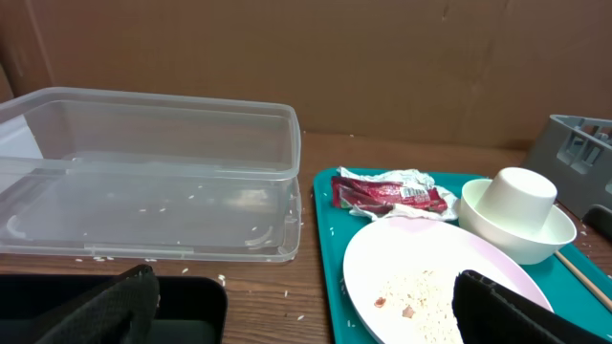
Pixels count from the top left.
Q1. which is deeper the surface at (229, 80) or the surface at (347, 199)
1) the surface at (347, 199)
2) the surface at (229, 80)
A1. 2

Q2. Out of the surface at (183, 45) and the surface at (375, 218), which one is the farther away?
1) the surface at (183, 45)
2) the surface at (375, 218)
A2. 1

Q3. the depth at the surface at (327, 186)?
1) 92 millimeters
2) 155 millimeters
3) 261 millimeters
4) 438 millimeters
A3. 4

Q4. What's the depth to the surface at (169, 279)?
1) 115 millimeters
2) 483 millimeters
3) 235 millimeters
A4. 3

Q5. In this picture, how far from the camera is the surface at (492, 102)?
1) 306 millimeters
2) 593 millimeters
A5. 2

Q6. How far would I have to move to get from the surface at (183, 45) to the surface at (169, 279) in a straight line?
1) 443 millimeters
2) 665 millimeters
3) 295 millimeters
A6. 1

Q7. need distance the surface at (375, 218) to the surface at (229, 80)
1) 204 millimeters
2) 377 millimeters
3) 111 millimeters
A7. 2

